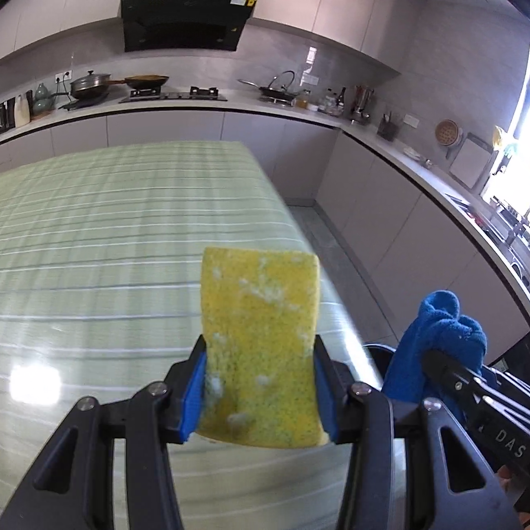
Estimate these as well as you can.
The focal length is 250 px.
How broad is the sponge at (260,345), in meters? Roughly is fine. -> 0.05m
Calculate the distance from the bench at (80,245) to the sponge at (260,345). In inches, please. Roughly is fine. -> 10in
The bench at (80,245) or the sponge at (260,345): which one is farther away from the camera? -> the bench
